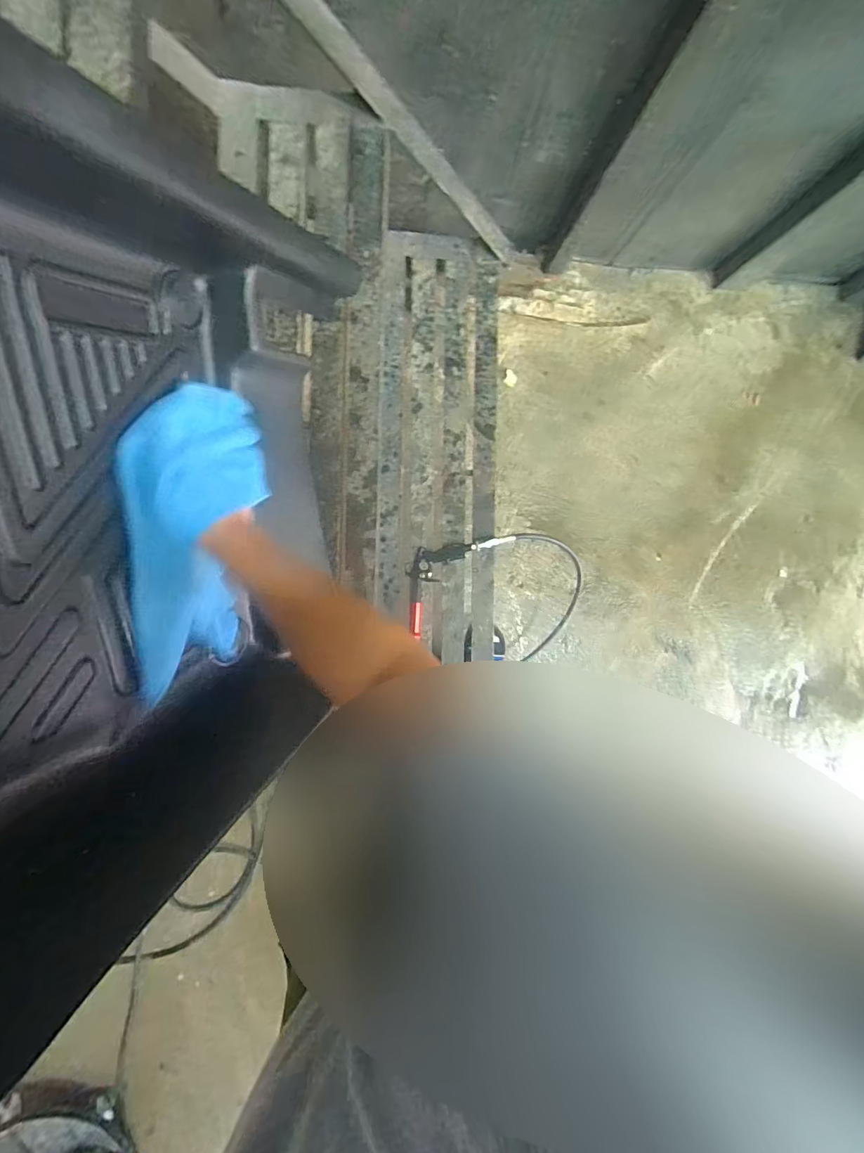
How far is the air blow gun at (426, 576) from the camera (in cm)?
103.3
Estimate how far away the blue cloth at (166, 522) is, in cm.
55.2
